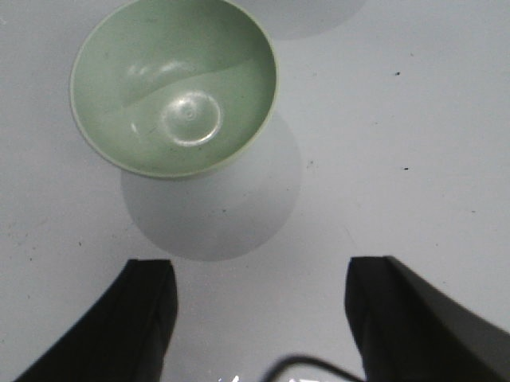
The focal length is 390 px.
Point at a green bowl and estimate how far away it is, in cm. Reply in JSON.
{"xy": [174, 76], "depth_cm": 32.5}
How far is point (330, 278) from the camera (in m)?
0.277
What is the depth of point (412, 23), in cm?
33.8
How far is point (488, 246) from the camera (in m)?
0.283
